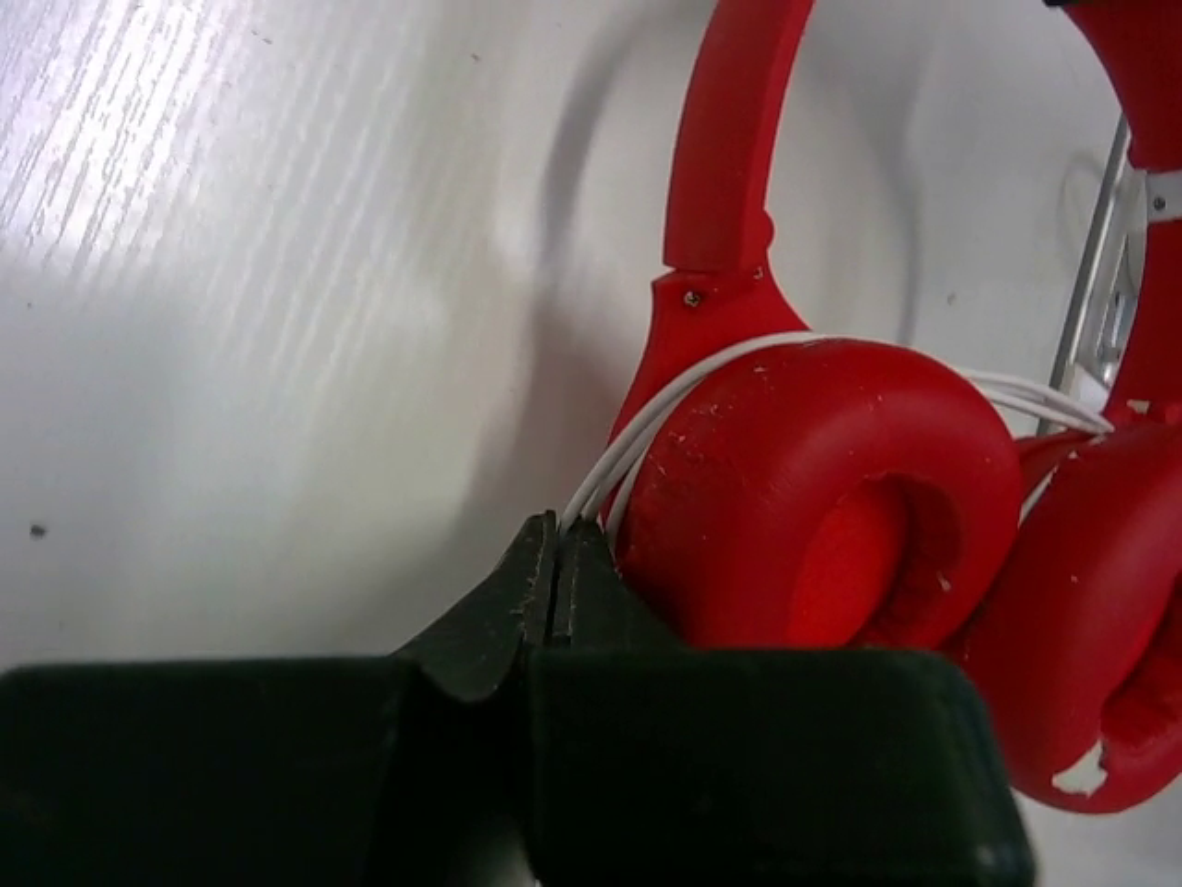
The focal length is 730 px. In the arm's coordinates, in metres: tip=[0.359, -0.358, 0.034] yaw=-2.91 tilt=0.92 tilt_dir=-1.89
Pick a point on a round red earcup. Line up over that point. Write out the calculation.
Round red earcup: at (826, 494)
Spot straight below the gripper: (565, 534)
Error right in the image ≈ 0.017 m
Error up in the image ≈ 0.015 m
Image right, in the arm's axes = (cos(yaw), sin(yaw)) = (cos(-2.91), sin(-2.91)) = (-0.973, -0.230)
Image up, in the arm's axes = (-sin(yaw), cos(yaw)) = (0.230, -0.973)
Move = error right × image right + error up × image up = 0.017 × (-0.973, -0.230) + 0.015 × (0.230, -0.973) = (-0.013, -0.019) m
New position = tip + move = (0.359, -0.358) + (-0.013, -0.019) = (0.346, -0.377) m
Distance to move = √((-0.013)² + (-0.019)²) = 0.023 m
Lined up before the move (within 0.02 m)? 0.023 ≥ 0.02, so no
